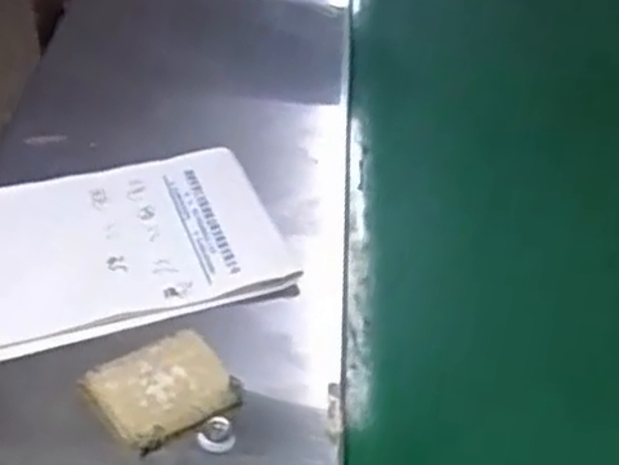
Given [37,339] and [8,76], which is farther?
[8,76]

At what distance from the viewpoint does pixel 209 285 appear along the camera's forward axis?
0.514m

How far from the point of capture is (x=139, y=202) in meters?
0.563

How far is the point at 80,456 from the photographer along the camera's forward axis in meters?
0.429

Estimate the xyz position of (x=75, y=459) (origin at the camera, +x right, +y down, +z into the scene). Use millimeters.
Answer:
(-114, 111, 427)

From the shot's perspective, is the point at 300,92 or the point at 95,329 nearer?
the point at 95,329

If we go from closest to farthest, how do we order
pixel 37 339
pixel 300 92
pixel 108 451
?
pixel 108 451 → pixel 37 339 → pixel 300 92

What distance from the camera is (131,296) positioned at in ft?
1.660

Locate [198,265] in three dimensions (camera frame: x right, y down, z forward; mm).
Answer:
(-66, 20, 524)

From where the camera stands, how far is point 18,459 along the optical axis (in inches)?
16.69

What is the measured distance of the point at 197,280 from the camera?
1.687 ft

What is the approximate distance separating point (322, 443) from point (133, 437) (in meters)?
0.095

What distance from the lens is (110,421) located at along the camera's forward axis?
0.440 meters

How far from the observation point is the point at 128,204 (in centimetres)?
56.2

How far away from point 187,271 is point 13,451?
0.478 ft

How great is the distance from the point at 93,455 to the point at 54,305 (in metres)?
0.104

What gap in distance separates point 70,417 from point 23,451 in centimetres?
2.9

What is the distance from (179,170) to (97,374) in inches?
7.13

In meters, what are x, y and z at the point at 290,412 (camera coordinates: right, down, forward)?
(-0.010, 0.094, 0.459)

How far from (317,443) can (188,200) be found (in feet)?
0.631

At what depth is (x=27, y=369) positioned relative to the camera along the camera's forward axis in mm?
468

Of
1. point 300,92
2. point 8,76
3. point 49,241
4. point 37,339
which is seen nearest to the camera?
point 37,339

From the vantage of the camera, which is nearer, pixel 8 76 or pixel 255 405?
pixel 255 405
